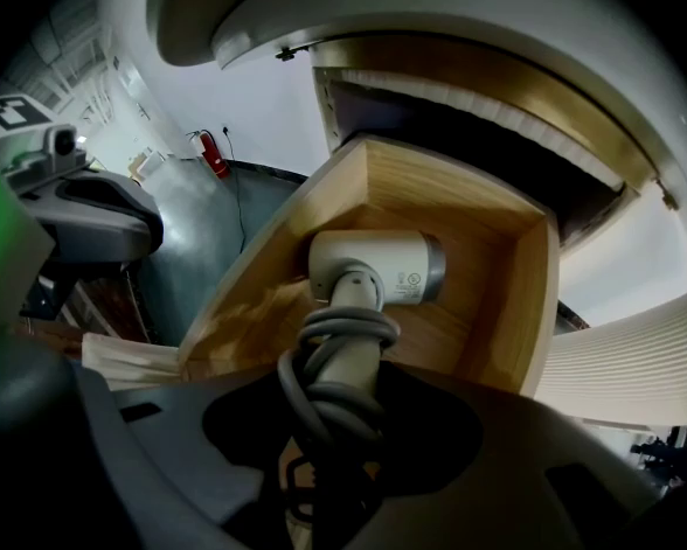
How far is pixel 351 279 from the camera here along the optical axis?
13.3cm

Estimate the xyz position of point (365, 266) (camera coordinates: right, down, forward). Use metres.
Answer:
(0.017, -0.007, 0.139)

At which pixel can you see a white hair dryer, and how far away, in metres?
[376, 269], 0.140 metres

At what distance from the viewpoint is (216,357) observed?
0.427 feet

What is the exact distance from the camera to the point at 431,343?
171 mm

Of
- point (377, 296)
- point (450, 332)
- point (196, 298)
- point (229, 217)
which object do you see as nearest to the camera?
point (377, 296)

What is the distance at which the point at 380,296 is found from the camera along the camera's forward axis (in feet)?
0.45

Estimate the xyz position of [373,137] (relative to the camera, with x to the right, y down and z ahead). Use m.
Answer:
(0.031, -0.152, 0.165)

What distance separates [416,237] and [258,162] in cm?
145.7

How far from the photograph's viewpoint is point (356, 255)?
0.464ft

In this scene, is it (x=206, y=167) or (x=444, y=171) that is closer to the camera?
(x=444, y=171)

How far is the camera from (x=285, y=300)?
18.4cm

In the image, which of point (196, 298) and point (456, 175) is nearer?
point (456, 175)

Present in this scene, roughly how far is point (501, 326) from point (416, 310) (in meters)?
0.09

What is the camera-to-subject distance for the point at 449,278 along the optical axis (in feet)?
0.62

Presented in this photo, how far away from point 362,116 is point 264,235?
177 millimetres

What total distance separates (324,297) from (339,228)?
0.09 meters

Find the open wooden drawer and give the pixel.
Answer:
[524, 297]

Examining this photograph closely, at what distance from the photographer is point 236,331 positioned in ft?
0.46
